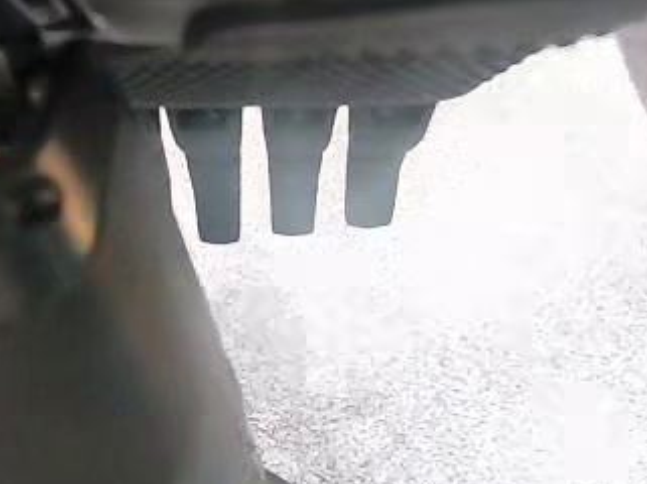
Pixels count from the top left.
In camera coordinates, pixel (484, 176) has a depth of 28 inches.
The z-distance from the camera to pixel (383, 315) is 26 inches.
Of pixel (252, 357) and pixel (539, 158), the more remote from the camera is pixel (539, 158).
Of pixel (371, 7) and pixel (565, 192), the one with the larger depth is pixel (565, 192).
The estimated depth of pixel (514, 192) from the camera is 28 inches.
As the crow flies, pixel (371, 7) to pixel (539, 158) is 29 inches.
